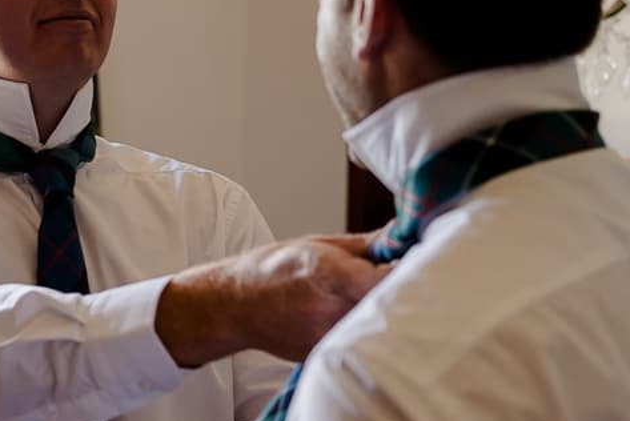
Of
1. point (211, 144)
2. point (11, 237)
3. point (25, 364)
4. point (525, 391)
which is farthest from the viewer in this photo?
point (211, 144)

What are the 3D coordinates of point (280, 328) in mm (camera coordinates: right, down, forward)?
(-30, 102, 1093)

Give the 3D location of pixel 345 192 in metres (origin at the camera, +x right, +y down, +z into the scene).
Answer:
(0.09, -0.05, 3.58)

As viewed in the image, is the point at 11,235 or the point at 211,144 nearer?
the point at 11,235

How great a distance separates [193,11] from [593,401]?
2.88m

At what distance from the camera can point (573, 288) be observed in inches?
31.4

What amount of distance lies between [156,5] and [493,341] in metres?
2.77

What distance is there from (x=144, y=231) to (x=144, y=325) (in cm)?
49

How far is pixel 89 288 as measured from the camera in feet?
5.15

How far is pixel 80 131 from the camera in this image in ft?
5.43

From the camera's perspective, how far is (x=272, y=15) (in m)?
3.67

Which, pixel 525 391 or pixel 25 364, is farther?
pixel 25 364

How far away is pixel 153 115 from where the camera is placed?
133 inches

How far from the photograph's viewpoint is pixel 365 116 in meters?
0.92

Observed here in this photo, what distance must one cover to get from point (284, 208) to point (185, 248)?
77.1 inches

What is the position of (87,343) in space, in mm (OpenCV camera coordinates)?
(-216, 126, 1179)

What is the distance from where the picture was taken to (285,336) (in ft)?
3.59

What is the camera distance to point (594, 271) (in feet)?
2.66

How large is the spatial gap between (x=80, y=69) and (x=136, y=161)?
0.18m

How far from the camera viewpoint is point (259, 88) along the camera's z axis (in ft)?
12.1

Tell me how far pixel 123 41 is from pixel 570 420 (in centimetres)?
268

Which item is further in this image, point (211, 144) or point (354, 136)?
point (211, 144)

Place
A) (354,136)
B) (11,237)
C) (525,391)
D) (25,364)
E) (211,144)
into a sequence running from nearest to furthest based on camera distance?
(525,391)
(354,136)
(25,364)
(11,237)
(211,144)
